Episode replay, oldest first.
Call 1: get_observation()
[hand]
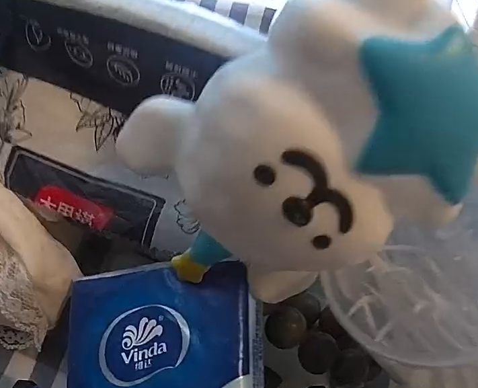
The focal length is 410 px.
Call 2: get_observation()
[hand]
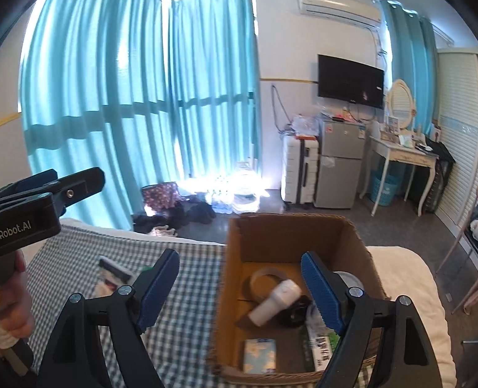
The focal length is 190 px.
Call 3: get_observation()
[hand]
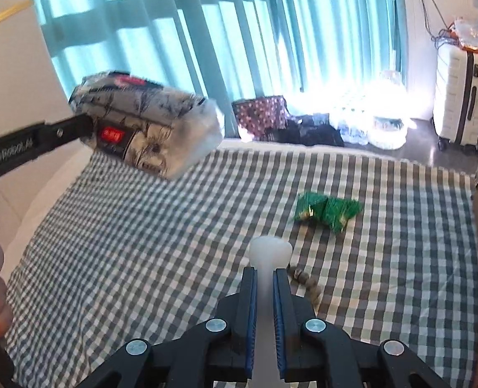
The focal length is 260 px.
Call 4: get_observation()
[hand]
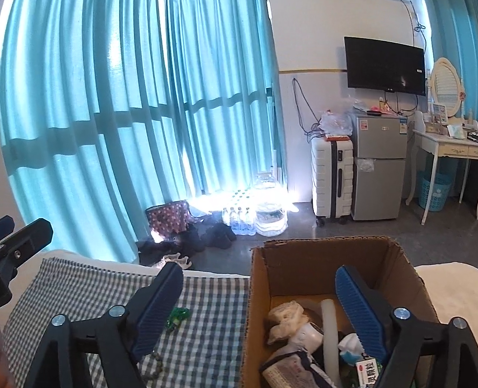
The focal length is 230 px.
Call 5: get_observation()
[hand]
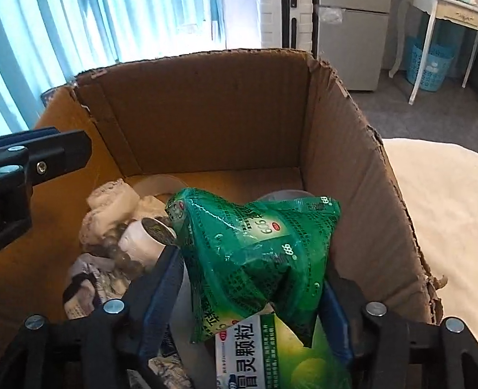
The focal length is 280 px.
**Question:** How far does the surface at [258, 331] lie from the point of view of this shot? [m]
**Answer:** The depth is 0.146m.

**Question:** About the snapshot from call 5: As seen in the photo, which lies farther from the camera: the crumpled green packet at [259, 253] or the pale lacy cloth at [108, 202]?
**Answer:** The pale lacy cloth is deeper.

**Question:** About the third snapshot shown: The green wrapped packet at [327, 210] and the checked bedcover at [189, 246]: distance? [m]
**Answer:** 0.173m or so.

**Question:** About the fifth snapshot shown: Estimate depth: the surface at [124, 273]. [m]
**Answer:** The depth is 0.179m.

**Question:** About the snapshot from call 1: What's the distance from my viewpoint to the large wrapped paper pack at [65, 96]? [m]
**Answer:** The camera is 0.110m from the large wrapped paper pack at [65, 96].

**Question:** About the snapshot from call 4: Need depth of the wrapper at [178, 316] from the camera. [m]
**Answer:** Around 0.386m.

